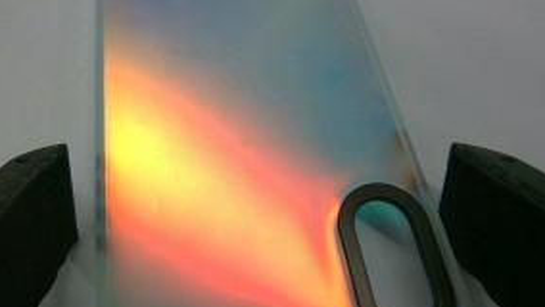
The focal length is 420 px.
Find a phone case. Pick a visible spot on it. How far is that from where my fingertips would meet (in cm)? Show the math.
Where the fingertips would meet: at (251, 160), depth ≈ 11.2 cm
Phone case: at (277, 258), depth ≈ 9.8 cm
Ahead = object depth - fingertip depth = 9.8 - 11.2 = -1.4 cm
Right of the fingertips ≈ 0.5 cm
Down from the fingertips ≈ 2.2 cm
Straight-line distance = sqrt(ahead^2 + right^2 + down^2) = sqrt((-1.4)^2 + 0.5^2 + 2.2^2) = 2.7 cm
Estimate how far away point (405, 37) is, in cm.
12.5
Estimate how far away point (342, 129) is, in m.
0.11
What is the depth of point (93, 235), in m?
0.09
